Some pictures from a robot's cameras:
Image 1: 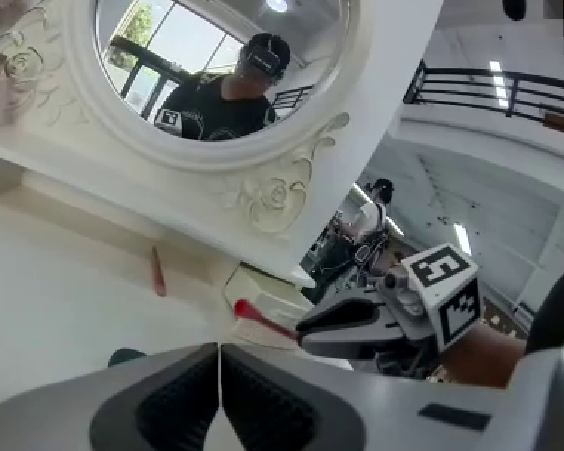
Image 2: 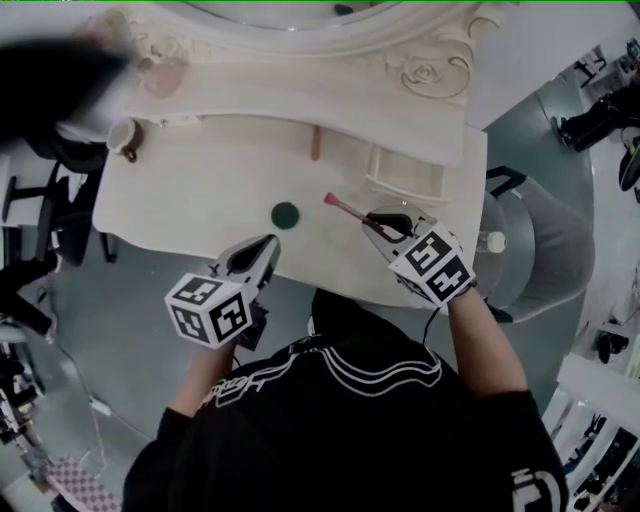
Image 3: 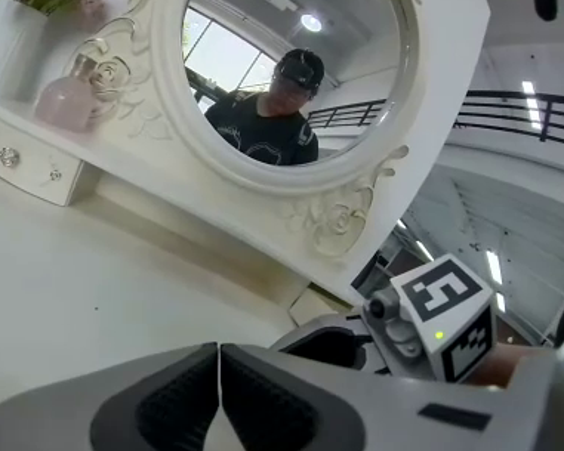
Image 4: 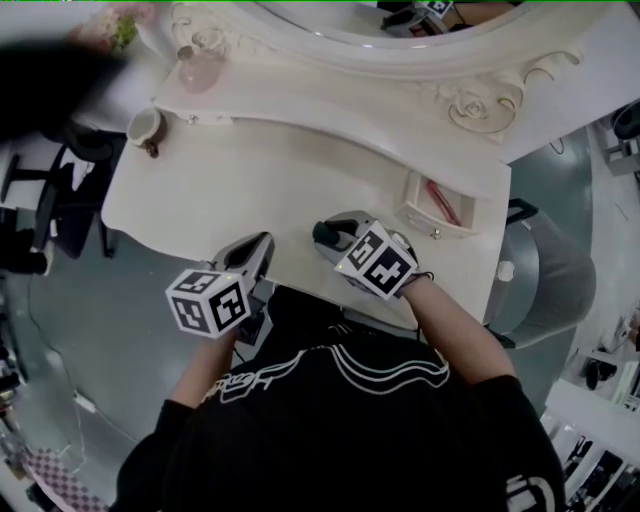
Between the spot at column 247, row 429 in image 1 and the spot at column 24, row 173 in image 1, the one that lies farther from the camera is the spot at column 24, row 173 in image 1.
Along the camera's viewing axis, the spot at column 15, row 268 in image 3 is 9.7cm out.
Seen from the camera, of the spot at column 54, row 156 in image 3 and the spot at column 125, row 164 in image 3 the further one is the spot at column 125, row 164 in image 3.
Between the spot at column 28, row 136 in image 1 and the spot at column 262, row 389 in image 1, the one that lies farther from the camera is the spot at column 28, row 136 in image 1.
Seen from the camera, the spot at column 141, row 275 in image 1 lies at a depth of 26.3cm.
